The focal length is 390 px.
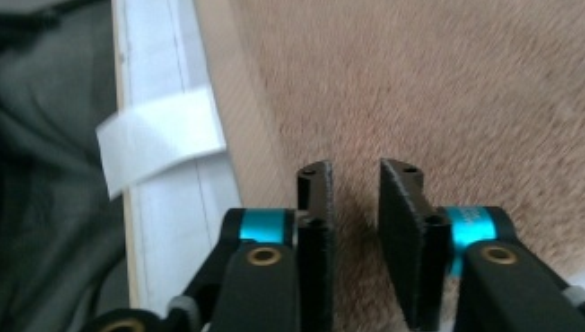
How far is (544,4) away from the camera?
0.560 ft

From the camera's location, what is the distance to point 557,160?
0.121 meters

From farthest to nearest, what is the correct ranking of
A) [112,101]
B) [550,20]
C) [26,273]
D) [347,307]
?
[112,101] → [26,273] → [550,20] → [347,307]

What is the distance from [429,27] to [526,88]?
5.1cm

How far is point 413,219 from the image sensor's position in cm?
7.9

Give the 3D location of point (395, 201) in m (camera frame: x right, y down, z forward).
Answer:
(0.025, 0.009, 0.092)

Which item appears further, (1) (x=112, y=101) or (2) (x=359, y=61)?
(1) (x=112, y=101)

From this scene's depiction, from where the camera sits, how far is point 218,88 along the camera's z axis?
0.163 m

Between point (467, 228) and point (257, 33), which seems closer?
point (467, 228)

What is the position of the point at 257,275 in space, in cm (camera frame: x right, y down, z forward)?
(-0.6, 1.8, 6.5)

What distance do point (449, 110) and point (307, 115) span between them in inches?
2.18

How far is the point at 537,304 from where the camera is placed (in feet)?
0.184

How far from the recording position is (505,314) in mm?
56

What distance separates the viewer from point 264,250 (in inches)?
2.80

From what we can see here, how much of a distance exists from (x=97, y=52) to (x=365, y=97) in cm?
26.1

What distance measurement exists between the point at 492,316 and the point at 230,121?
4.42 inches

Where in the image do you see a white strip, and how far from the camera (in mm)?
(158, 139), 155 mm

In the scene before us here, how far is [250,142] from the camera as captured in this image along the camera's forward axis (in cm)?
13.9
